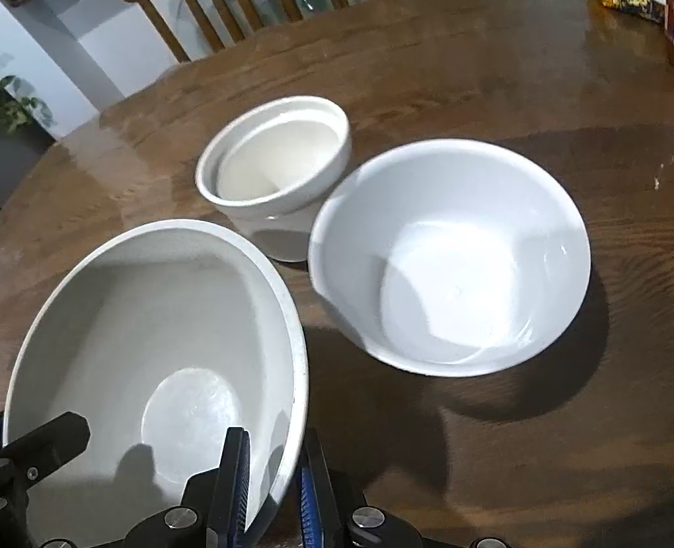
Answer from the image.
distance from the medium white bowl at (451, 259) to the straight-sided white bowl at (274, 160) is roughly 11.2 centimetres
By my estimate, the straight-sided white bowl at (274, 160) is 22.7 centimetres from the camera.
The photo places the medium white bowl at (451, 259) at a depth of 19.8 centimetres.
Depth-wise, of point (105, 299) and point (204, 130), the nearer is point (105, 299).
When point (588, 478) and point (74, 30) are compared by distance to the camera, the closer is point (588, 478).
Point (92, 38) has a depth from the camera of 102.7 centimetres.
